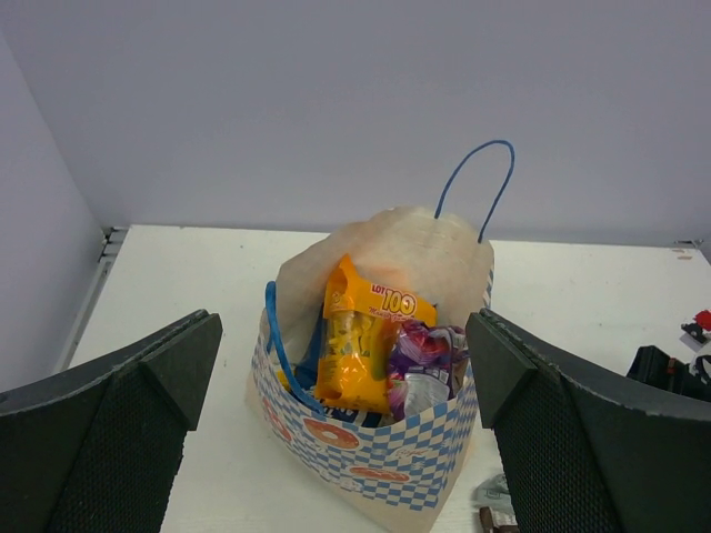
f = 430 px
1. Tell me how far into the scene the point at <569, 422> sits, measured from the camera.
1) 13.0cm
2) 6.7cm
2) 6.7cm
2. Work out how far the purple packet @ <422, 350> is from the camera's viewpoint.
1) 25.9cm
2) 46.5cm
2) 46.5cm
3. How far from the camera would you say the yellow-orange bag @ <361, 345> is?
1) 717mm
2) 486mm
2) 486mm
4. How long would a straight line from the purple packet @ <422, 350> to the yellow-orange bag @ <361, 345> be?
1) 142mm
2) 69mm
2) 69mm
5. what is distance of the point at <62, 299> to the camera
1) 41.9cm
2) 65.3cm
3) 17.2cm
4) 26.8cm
2) 65.3cm
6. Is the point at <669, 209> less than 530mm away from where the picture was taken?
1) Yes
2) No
2) No
